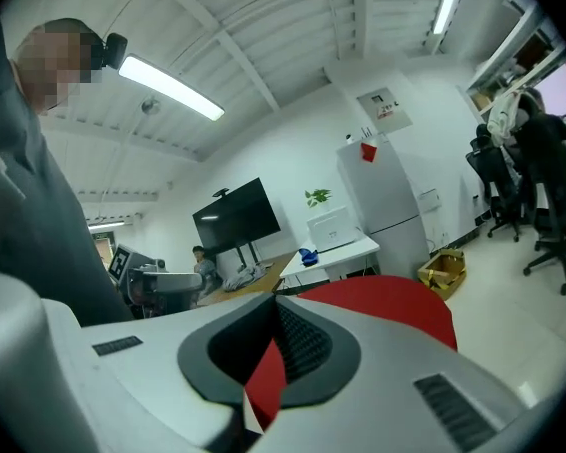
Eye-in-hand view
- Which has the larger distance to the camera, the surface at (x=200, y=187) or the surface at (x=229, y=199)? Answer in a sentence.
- The surface at (x=200, y=187) is the more distant one.
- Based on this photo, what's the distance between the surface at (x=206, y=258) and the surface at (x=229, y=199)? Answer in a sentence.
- I get 129 centimeters.
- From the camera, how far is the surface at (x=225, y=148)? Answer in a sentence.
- I'd say 226 centimeters.
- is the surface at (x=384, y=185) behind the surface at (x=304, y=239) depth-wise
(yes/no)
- No
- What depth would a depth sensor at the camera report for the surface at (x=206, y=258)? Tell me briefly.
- About 248 centimeters from the camera.
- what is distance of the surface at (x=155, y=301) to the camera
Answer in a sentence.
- I'd say 19 centimeters.
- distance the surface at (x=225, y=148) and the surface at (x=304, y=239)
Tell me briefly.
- Just about 197 centimeters.
